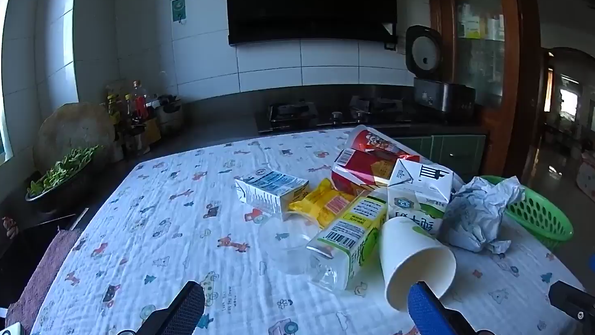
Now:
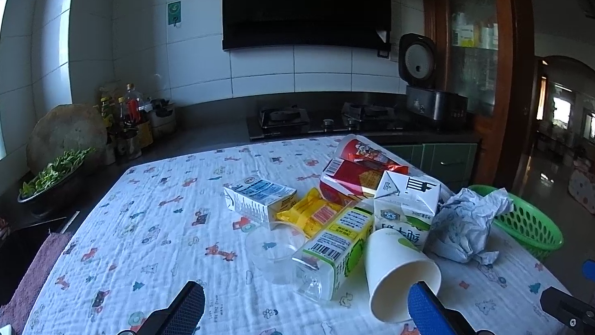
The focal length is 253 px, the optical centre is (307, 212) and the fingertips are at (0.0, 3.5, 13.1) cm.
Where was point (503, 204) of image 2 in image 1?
[515, 193]
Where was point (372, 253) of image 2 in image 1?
[386, 241]
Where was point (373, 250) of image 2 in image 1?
[387, 239]
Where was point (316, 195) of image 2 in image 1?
[328, 186]
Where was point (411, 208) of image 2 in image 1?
[425, 195]
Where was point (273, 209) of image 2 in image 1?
[285, 200]
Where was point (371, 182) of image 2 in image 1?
[383, 172]
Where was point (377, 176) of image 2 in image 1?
[389, 166]
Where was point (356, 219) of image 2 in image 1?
[369, 208]
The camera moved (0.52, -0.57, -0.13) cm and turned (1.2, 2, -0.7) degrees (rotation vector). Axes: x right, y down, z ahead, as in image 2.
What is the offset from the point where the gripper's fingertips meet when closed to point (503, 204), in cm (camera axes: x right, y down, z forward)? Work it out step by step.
Match in image 1: (515, 193)
Lens distortion: too large to triangulate
Estimated depth ~ 24.0 cm
Right of the camera ~ 24.1 cm
Down from the camera ~ -1.0 cm
Offset = (right, down, depth) - fingertips = (24.1, -1.0, 24.0) - (0.0, 3.5, 13.1) = (24.1, -4.5, 10.9) cm
Between the fingers? no
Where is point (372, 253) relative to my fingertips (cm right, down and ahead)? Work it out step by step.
Match in image 1: (386, 241)
Lens distortion: small
Without the rotation = (386, 241) rotated by (-1.2, -2, 0.7) degrees = (376, 247)
Parallax in y = 247 - 253 = -6 px, too small to triangulate
Estimated depth ~ 24.8 cm
Right of the camera ~ 6.6 cm
Down from the camera ~ 4.1 cm
Offset = (right, down, depth) - fingertips = (6.6, 4.1, 24.8) - (0.0, 3.5, 13.1) = (6.6, 0.6, 11.7) cm
Between the fingers? no
